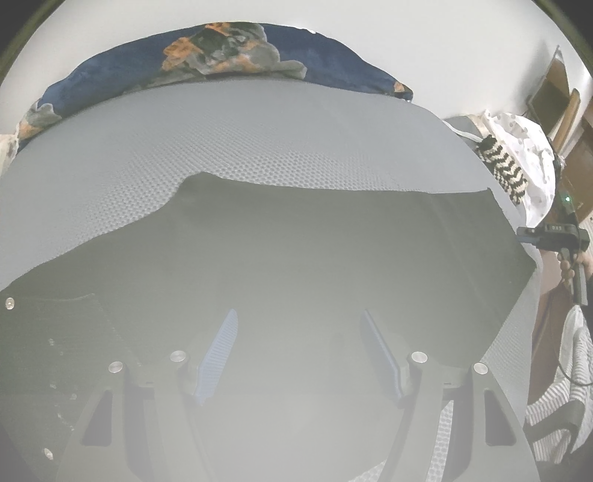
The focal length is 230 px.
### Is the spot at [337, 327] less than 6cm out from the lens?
nope

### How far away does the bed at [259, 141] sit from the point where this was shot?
The depth is 24.1cm.

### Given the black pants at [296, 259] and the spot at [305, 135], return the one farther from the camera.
It would be the spot at [305, 135].

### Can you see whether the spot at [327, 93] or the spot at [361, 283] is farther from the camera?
It's the spot at [327, 93].

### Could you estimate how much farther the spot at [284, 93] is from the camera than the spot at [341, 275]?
Around 16.8cm deeper.

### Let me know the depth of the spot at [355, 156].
Looks like 26.6cm.

